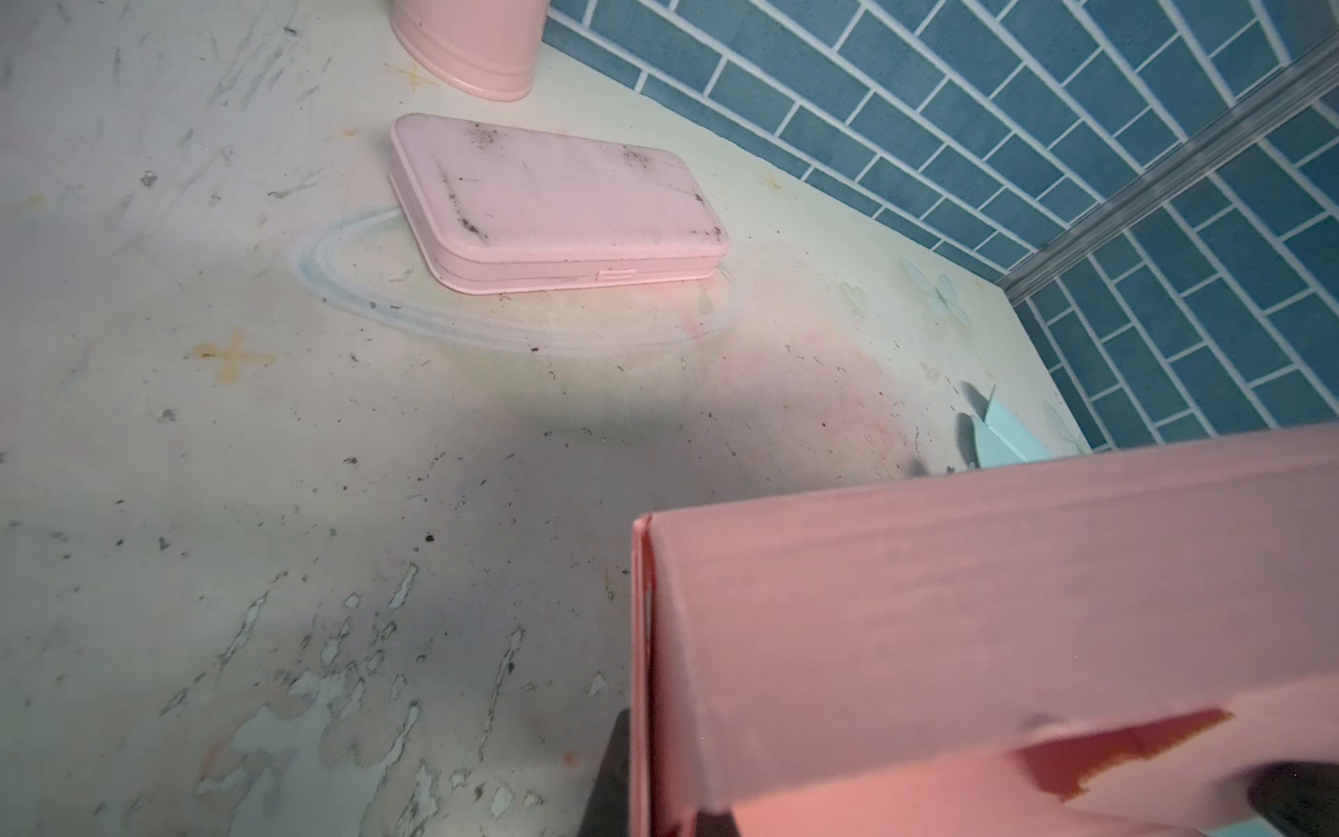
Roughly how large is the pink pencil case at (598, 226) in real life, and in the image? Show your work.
Real size ≈ 20.1 cm
Opposite edges: (397, 196), (728, 246)
Size in pixels = sqrt((728 - 397)^2 + (246 - 196)^2) = 335 px
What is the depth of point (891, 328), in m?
0.47
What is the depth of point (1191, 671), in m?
0.06
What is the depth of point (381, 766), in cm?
15.1
